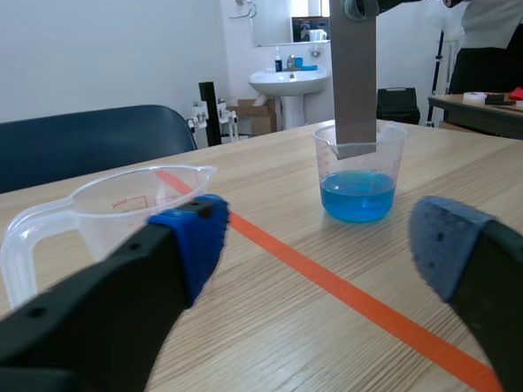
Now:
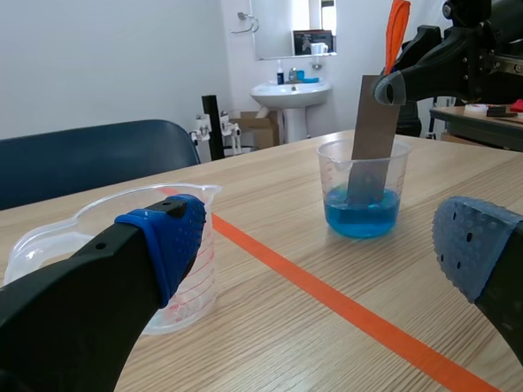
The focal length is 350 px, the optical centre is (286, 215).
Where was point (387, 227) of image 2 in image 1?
[382, 212]
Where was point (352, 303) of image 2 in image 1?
[347, 284]
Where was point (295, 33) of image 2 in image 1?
[293, 19]
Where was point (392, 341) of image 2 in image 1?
[385, 320]
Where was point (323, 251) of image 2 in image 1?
[319, 235]
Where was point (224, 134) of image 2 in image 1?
[221, 121]
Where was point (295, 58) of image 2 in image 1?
[293, 45]
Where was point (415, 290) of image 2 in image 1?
[409, 272]
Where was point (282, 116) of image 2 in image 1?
[280, 104]
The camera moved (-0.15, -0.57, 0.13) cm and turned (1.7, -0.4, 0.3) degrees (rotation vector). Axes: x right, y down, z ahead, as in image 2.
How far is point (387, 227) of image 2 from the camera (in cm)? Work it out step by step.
Same point in image 1: (382, 212)
Lens distortion: small
Corrected for the turn = (382, 212) rotated by (-1.7, 0.4, -0.3) degrees = (385, 222)
Disparity in y = 222 - 227 = -5 px, too small to triangulate
Depth by eye ≈ 35.9 cm
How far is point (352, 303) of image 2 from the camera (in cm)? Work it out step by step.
Same point in image 1: (347, 284)
Lens distortion: small
Corrected for the turn = (347, 284) rotated by (-1.7, 0.4, -0.3) degrees = (350, 295)
Disparity in y = 295 - 303 = -8 px, too small to triangulate
Depth by eye ≈ 26.6 cm
